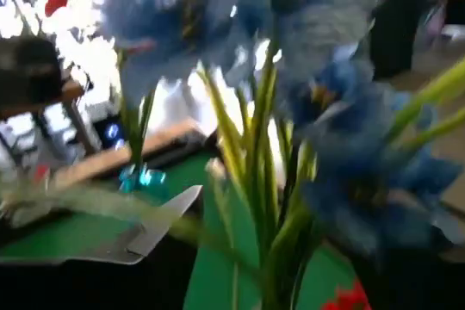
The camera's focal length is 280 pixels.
- I want to know how far the blue flower at (x=168, y=33) is from the camera. (in inches) Digits only.
= 3.4
- how far is the blue flower at (x=168, y=33) off the gripper centerline, left or right in inches? Digits only. Count right as positive.
= -1.4
- Looking through the gripper camera, what's the vertical distance between the gripper's aim line and the blue flower at (x=168, y=33) in inches? Digits only. Count up as positive.
= 2.4
